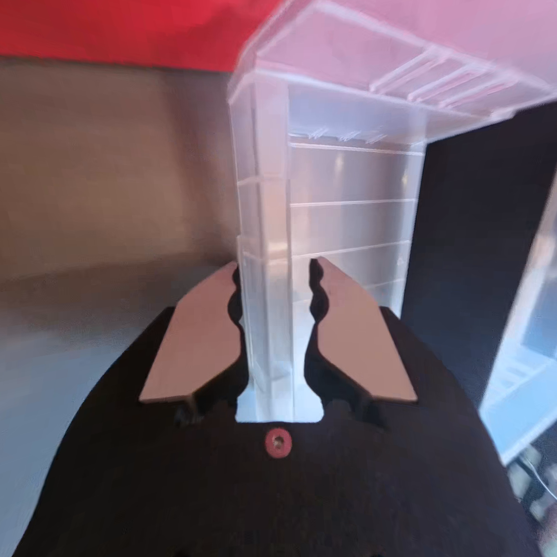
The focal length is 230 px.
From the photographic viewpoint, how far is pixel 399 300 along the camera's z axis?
219 millimetres

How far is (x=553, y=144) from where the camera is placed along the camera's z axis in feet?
0.389

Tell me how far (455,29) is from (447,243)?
0.436 ft

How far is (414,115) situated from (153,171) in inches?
5.46

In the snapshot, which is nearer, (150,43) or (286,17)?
(286,17)

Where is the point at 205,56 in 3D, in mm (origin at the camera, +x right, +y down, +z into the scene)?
(-32, -98, 103)

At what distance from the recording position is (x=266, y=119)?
0.291 ft

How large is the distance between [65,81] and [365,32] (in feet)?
0.378

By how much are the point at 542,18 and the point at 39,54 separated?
0.556ft

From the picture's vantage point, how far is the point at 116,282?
121mm

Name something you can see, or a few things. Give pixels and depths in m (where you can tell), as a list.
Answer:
- table (105, 180): 0.109 m
- red bin (120, 27): 0.083 m
- black divider panel (482, 226): 0.149 m
- clear plastic bin (265, 211)

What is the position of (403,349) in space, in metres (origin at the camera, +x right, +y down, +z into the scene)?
(0.040, 0.023, 0.075)

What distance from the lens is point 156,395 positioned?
0.062 meters

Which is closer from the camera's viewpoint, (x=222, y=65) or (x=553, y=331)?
(x=222, y=65)

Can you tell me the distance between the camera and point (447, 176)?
0.167 meters

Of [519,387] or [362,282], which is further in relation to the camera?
[519,387]

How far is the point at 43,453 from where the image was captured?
12.7cm

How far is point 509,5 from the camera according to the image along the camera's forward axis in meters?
0.063
